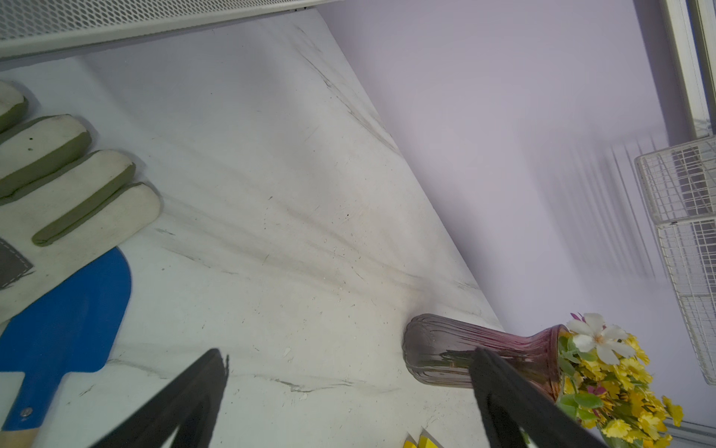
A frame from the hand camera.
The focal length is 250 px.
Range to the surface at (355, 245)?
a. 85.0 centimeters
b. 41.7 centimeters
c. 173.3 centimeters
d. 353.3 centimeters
b

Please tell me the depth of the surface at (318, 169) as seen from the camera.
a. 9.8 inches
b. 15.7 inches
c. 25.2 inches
b

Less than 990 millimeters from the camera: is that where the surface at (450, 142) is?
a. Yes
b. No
a

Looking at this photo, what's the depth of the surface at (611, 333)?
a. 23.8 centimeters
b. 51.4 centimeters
a

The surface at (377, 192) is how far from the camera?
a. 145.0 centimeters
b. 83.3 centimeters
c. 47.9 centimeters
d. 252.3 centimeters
c

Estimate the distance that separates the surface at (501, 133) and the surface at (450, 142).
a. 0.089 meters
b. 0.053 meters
a

